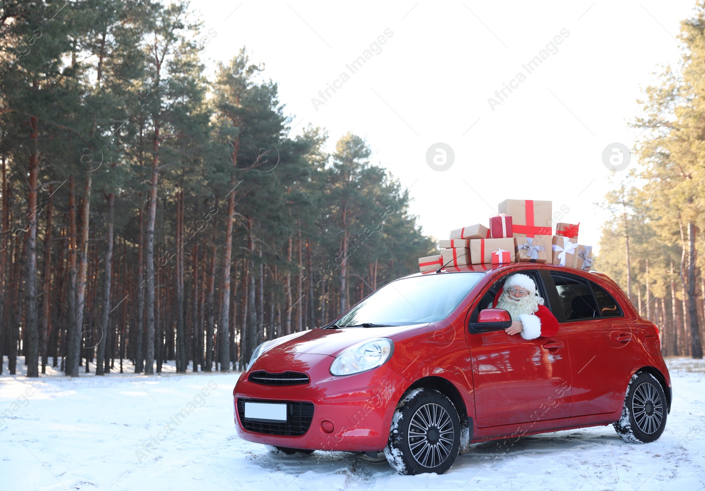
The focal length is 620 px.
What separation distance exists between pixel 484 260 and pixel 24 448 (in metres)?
4.73

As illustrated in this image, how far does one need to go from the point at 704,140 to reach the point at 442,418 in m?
24.6

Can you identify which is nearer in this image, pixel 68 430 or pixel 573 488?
pixel 573 488

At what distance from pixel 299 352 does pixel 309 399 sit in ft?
1.90

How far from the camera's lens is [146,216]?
31.6 m

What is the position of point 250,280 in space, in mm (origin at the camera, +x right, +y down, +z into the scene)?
(-6009, 2076, 36375)

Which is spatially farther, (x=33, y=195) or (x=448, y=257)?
(x=33, y=195)

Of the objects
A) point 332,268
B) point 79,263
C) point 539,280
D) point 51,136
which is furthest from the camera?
point 332,268

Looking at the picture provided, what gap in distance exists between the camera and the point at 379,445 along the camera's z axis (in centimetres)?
467

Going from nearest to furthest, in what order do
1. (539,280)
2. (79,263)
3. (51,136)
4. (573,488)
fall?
(573,488) → (539,280) → (51,136) → (79,263)

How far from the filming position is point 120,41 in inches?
901

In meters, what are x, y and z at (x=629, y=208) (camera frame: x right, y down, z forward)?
(21.81, -2.95, 48.56)

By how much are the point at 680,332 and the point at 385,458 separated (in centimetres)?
7461

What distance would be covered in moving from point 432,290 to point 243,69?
103ft

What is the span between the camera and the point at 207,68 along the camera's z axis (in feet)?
101

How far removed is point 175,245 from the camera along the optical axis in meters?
35.2

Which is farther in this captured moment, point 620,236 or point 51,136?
point 620,236

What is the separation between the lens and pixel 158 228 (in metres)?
31.3

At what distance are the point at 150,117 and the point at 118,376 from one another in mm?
10963

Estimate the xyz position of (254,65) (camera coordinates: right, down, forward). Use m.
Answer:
(-5.54, -10.18, 34.88)

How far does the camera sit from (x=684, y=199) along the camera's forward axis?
994 inches

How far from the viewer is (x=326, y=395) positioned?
469 cm

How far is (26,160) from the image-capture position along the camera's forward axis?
22797mm
